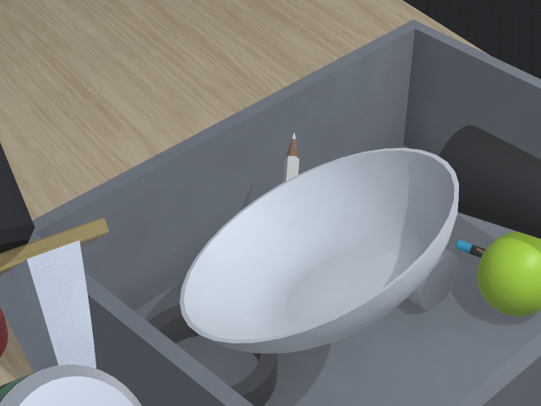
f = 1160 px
Operator: what is distance of the bowl at (x=323, y=252) to the camera
Robot: 30 in.
Operator: Please verify whether the lens is less than 10 in from the surface at (x=270, y=378). (Y/N)
Robot: N.
Operator: Looking at this photo, what's the depth of the surface at (x=284, y=337)?
Robot: 25 in.
Operator: Tell me the distance from the viewpoint to the surface at (x=413, y=232).
Robot: 29 in.
Operator: Please tell me the depth of the surface at (x=379, y=81) as seen from the camera.
Robot: 37 in.
Operator: please estimate depth for the surface at (x=445, y=381)
Robot: 32 in.
Operator: What's the distance to the surface at (x=358, y=381) from the camera position?
Robot: 32 in.
Operator: Less than 20 in between the lens and the surface at (x=348, y=246)? (Y/N)
Robot: N.
